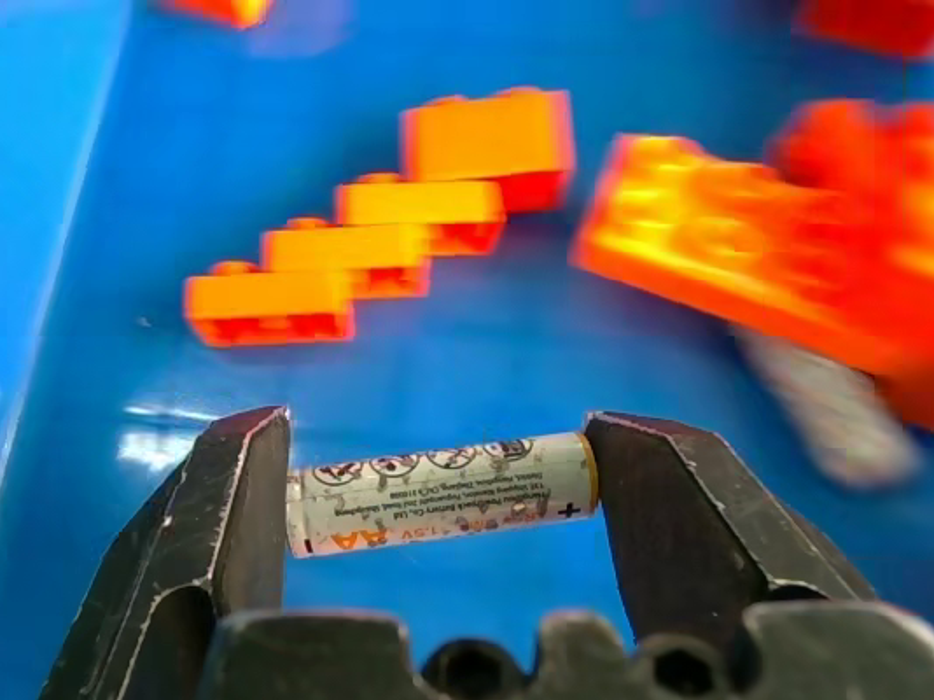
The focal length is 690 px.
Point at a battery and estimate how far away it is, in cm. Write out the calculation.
Position in the image: (443, 492)
Opposite edges: (435, 452), (447, 535)
Size in pixels = √((447 − 435)² + (535 − 452)²) = 84 px
Real size ≈ 1.3 cm
Depth = focal length × real size ÷ size in pixels = 690 × 1.3 ÷ 84 = 10.7 cm
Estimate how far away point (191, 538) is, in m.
0.069
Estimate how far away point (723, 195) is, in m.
0.132
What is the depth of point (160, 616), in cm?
6.2
